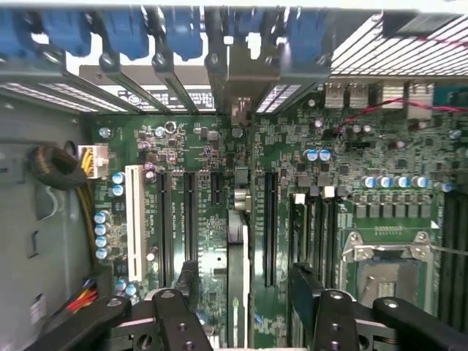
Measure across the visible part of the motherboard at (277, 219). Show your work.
Actual size: about 27.2 cm
Edges: (96, 228), (443, 212)
Apparent size = sqrt((443 - 96)^2 + (228 - 212)^2) = 347 px
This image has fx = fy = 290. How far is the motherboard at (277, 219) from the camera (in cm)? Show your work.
Depth = focal length * actual size / apparent size = 290 * 27.2 / 347 = 22.7 cm
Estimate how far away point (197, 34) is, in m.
0.099
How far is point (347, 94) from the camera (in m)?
0.206
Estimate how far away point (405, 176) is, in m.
0.225
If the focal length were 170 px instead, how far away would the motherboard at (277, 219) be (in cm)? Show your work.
Depth = focal length * actual size / apparent size = 170 * 27.2 / 347 = 13.3 cm
